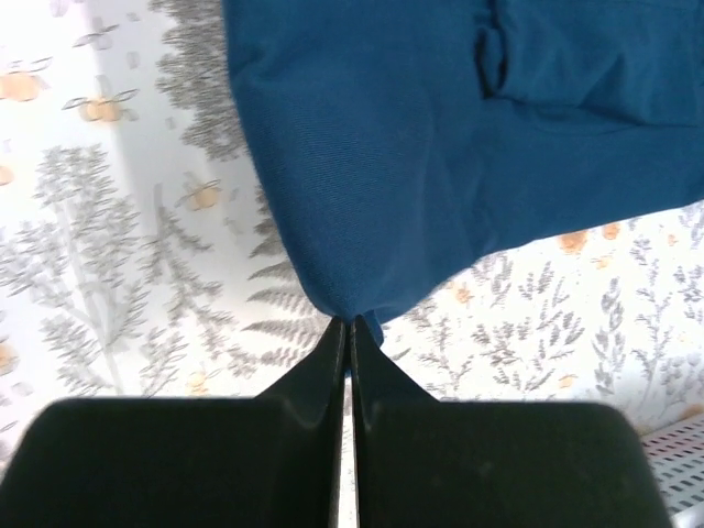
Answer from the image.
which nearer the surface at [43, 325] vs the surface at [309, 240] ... The surface at [309, 240].
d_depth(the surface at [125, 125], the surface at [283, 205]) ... 0.063m.
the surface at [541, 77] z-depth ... 0.255m.
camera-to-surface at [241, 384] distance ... 0.260m.
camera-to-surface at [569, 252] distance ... 0.323m.
